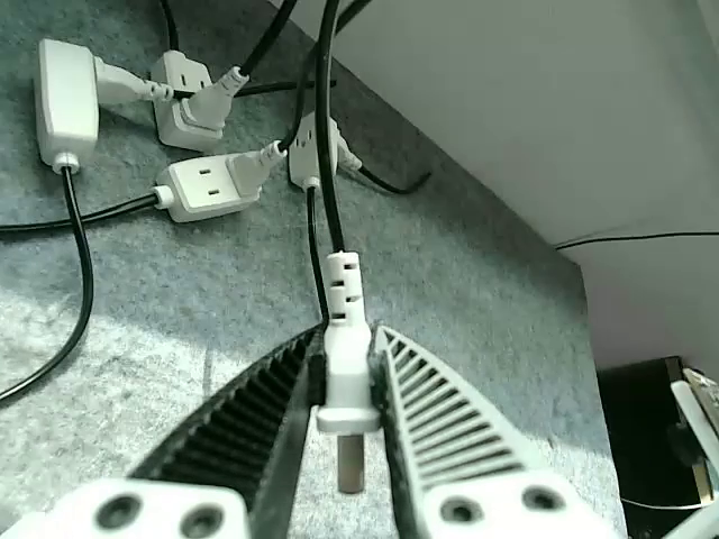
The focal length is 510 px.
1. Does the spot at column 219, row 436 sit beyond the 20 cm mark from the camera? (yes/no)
no
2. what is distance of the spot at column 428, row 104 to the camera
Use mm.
Somewhere near 469 mm.
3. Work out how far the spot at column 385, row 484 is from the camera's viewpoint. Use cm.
The camera is 32.2 cm from the spot at column 385, row 484.
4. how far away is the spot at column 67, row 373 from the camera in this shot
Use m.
About 0.209 m from the camera.
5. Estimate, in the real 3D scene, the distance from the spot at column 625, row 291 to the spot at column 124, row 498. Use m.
Just about 0.805 m.
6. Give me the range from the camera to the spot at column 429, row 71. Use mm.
Depth: 436 mm.
